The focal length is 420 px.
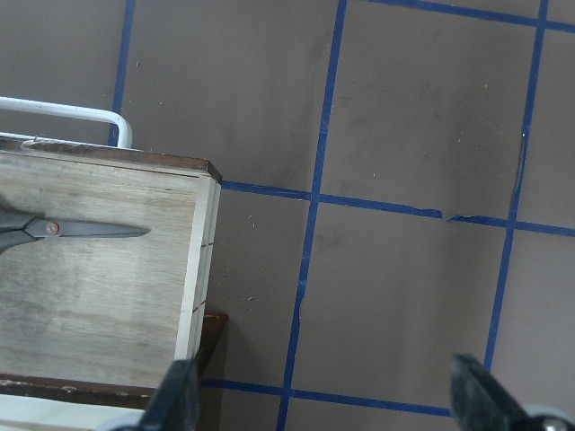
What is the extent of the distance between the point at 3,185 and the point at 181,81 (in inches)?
8.55

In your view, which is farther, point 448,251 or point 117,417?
point 448,251

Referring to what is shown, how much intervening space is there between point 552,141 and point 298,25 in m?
0.33

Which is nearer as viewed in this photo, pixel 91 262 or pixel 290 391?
pixel 91 262

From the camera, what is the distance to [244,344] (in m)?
0.50

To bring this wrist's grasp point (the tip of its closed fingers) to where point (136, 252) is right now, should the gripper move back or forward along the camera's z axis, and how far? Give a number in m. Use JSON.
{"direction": "forward", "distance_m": 0.215}

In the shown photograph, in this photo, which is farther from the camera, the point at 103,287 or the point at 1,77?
the point at 1,77

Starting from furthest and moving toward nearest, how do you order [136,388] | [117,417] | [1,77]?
[1,77]
[136,388]
[117,417]

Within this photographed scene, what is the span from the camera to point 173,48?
0.49 m

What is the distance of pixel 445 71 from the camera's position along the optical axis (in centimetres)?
49.3

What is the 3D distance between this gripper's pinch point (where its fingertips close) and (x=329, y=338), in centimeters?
35.9

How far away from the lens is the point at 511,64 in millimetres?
494

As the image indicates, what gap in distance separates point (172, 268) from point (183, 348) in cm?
7.8

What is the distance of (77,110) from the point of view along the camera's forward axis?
345mm

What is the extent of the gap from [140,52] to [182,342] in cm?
34.3

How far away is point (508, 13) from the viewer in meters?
0.49

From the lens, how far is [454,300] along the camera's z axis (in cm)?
50.7

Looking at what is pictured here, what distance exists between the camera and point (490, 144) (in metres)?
0.50

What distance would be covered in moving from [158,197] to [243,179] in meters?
0.14

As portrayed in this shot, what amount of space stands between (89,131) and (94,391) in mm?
307

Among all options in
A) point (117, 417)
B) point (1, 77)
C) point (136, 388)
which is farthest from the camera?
point (1, 77)

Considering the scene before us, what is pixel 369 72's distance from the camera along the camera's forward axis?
49.1 cm

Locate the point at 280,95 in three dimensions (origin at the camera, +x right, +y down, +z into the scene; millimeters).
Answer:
(-9, -143, 491)

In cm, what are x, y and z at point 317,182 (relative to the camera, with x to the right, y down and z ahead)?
(3.4, -4.1, 49.7)

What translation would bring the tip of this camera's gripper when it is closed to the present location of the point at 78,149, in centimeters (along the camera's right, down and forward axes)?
(-17.1, -10.9, 15.4)

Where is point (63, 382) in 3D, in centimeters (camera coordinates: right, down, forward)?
(-16.9, 12.4, 31.1)

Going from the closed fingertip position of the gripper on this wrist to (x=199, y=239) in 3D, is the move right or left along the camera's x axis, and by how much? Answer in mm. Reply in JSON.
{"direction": "left", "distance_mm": 83}
